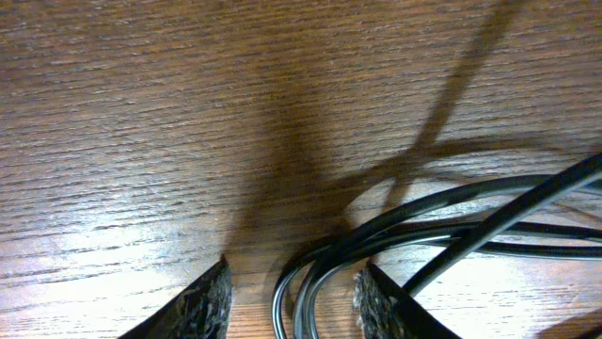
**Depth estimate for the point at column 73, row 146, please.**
Roughly 78 millimeters

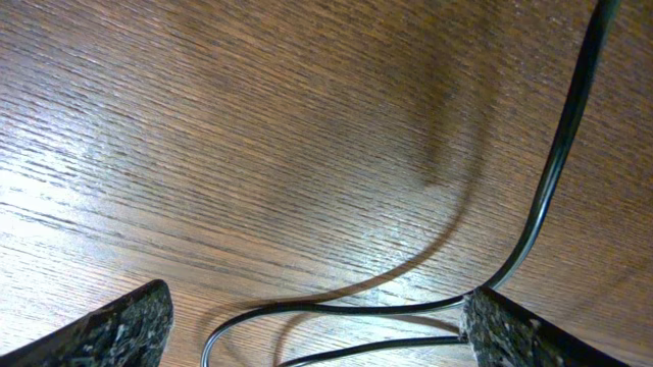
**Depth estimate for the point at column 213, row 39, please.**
Roughly 89 millimeters

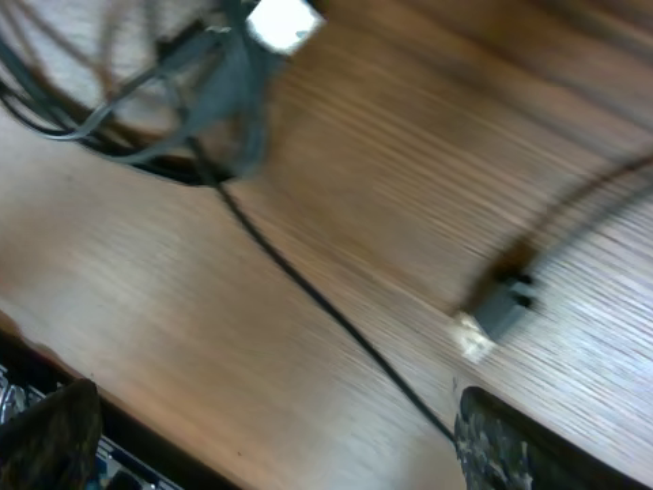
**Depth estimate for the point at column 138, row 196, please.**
Roughly 174 millimeters

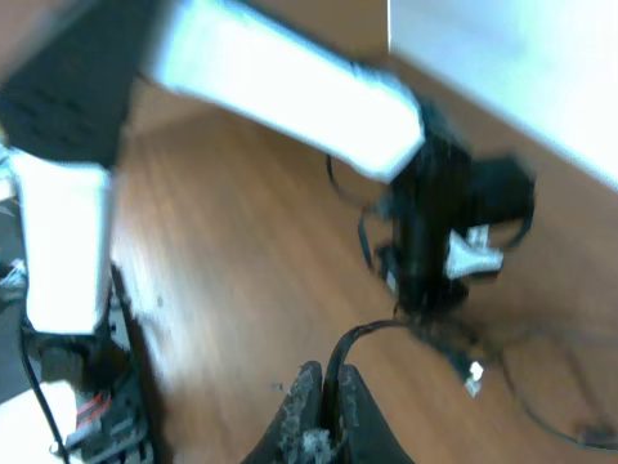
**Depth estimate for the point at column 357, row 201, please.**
Roughly 696 millimeters

